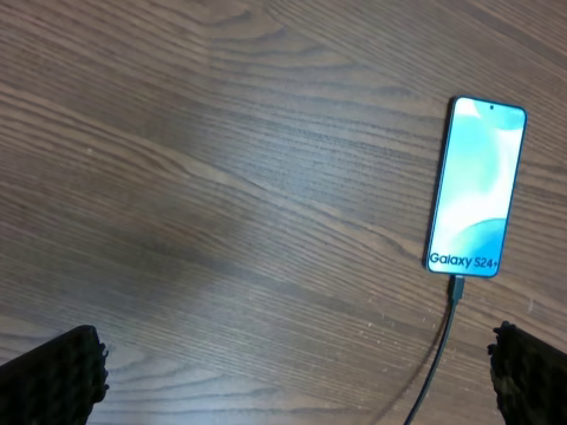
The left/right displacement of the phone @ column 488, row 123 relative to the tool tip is 0.177 metres to the right.
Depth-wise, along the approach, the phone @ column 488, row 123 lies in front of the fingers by 0.267 metres.
